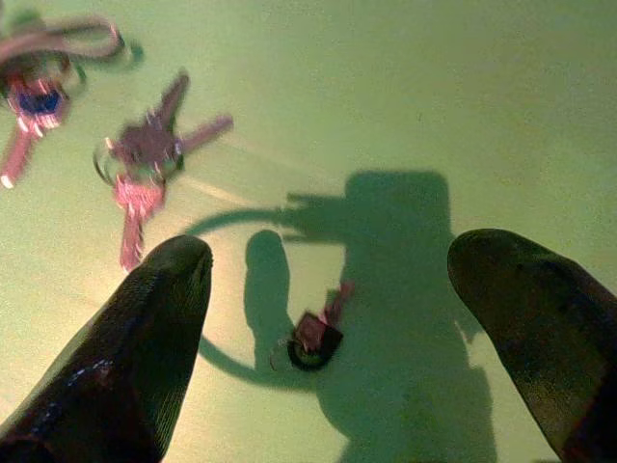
How far away from the viewer does the spot at pixel x=171, y=255 sit? No need to be exact. Say it as you would aloud.

three inches

what's the real distance the spot at pixel x=338, y=42 to the spot at pixel x=279, y=304
No need to be exact. Say it as you would aloud.

five inches

Please report how much more distance separates the camera from the spot at pixel x=279, y=304 than from the spot at pixel x=598, y=387. No need to be exact. Say it as you would aloud.

four inches

I'd like to know the distance between the spot at pixel x=38, y=327 and the spot at pixel x=598, y=387. No need to be exact. Say it as you would aloud.

seven inches

Of the spot at pixel x=376, y=55 and the spot at pixel x=38, y=327, which lies nearer to the camera?

the spot at pixel x=38, y=327

Depth to the spot at pixel x=338, y=42, please. No need to be exact. Say it as you would aloud.

seven inches

How far away from the viewer does the spot at pixel x=253, y=285 sit? No need to be exact. Say it as you would aloud.

six inches

